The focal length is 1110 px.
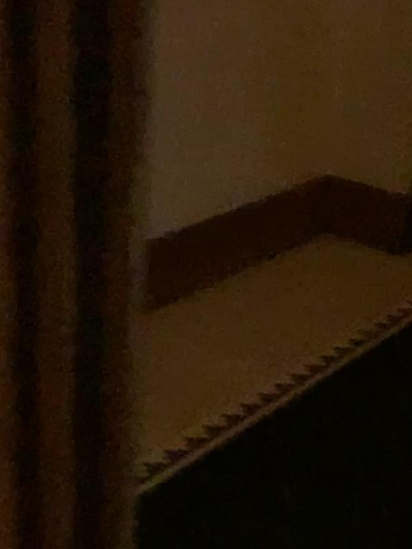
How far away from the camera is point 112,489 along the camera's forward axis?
612 millimetres

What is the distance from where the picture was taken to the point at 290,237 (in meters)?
4.02

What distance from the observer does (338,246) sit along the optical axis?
4.03 m

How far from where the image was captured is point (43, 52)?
0.51 meters

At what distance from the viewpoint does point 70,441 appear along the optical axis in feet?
1.94

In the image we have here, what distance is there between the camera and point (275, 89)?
12.4ft

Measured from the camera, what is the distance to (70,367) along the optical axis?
0.58 meters
